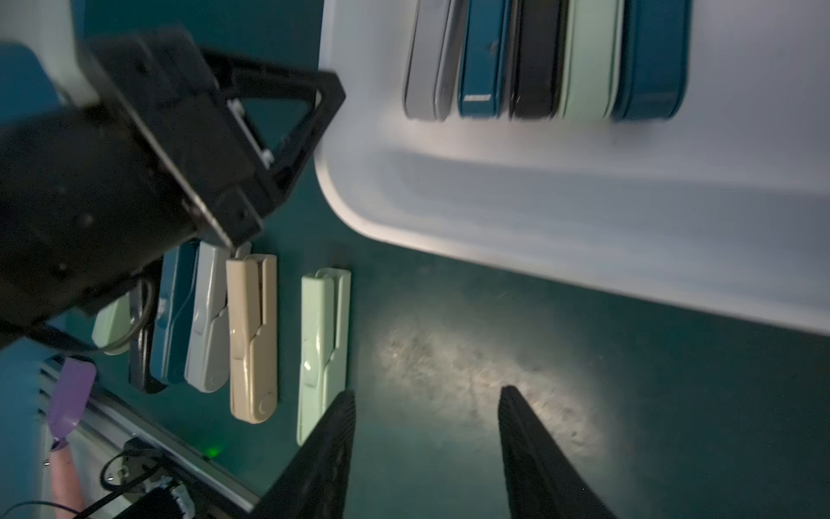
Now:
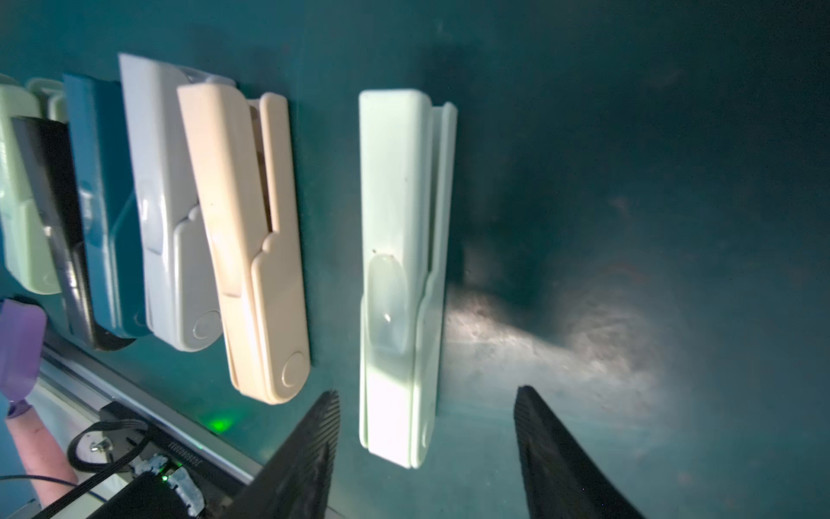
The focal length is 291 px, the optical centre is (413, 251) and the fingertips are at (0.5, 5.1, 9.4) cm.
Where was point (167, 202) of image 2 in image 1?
[210, 308]
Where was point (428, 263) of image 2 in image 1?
[333, 345]
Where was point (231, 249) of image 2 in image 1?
[241, 334]
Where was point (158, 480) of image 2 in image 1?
[166, 492]
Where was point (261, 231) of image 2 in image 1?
[257, 324]
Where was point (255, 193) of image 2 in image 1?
[255, 304]
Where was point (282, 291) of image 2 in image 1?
[264, 357]
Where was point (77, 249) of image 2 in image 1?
[148, 328]
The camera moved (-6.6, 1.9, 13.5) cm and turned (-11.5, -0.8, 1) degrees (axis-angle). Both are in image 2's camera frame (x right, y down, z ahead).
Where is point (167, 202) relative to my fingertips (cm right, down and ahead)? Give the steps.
In image 1: (210, 308)
Lens distortion: small
Without the rotation = (210, 308) rotated by (11.5, 0.8, -1) degrees = (220, 252)
Shift in x = 220 - 167 = 53 px
Pixels from centre = 220 - 413 = -193 px
Depth = (focal length * move right - pixels from centre * move ahead) / shift = (291 * (-6.6) - (-193) * 13.5) / 53 = (-1920.6 - (-2605.5)) / 53 = 684.9 / 53 = 12.9 cm
Right of the camera ≈ -10.9 cm
Down from the camera ≈ -2.0 cm
Offset = (right, down, depth) - fingertips = (-10.9, -2.0, 12.9) - (0.5, 5.1, 9.4) = (-11.4, -7.1, 3.5) cm
Between the fingers? no
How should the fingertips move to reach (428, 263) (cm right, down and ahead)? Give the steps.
In image 1: (333, 345)
Lens distortion: small
Without the rotation = (333, 345) rotated by (11.5, 0.8, -1) degrees = (342, 285)
Shift in x = 342 - 428 = -86 px
Pixels from centre = 342 - 413 = -71 px
Depth = (focal length * move right - pixels from centre * move ahead) / shift = (291 * (-6.6) - (-71) * 13.5) / (-86) = (-1920.6 - (-958.5)) / (-86) = -962.1 / (-86) = 11.2 cm
Right of the camera = (x - centre x) * depth / focal length = (428 - 413) * 11.2 / 291 = 0.6 cm
Down from the camera = (y - centre y) * depth / focal length = (263 - 251) * 11.2 / 291 = 0.5 cm
Offset = (right, down, depth) - fingertips = (0.6, 0.5, 11.2) - (0.5, 5.1, 9.4) = (0.1, -4.6, 1.8) cm
Between the fingers? no
